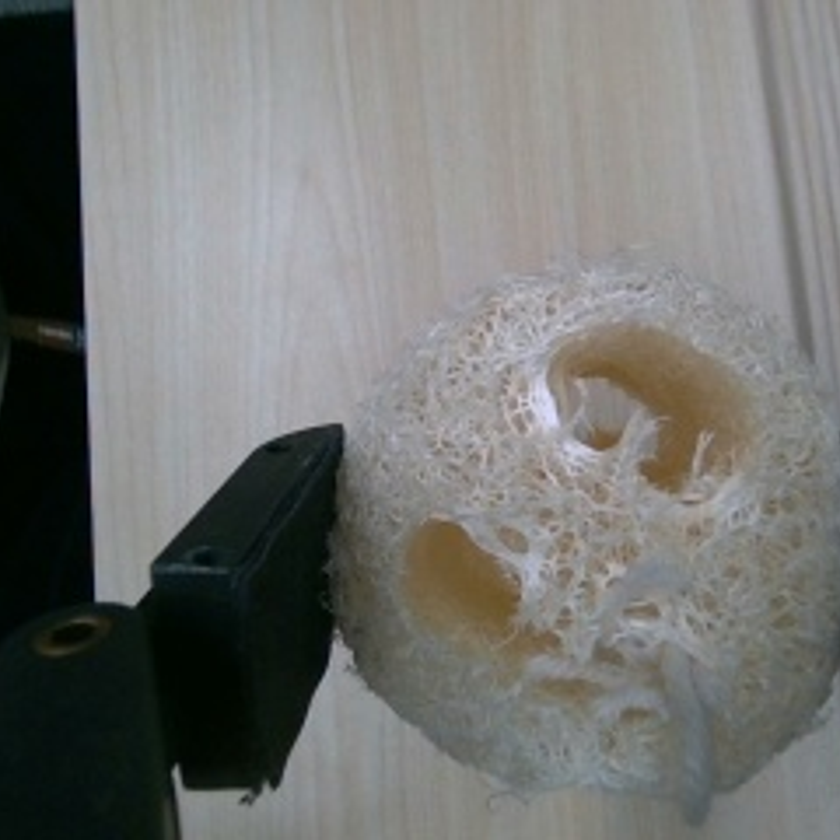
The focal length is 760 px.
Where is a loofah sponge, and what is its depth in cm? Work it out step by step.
Position in the image: (593, 582)
Endpoints: (557, 785), (641, 263)
Size in the image = √((641 − 557)² + (785 − 263)²) = 529 px
True size ≈ 5.2 cm
Distance from the camera = focal length × true size / size in the image = 760 × 5.2 / 529 = 7.5 cm
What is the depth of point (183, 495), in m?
0.22
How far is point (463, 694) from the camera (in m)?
0.07
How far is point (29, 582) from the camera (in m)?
0.32
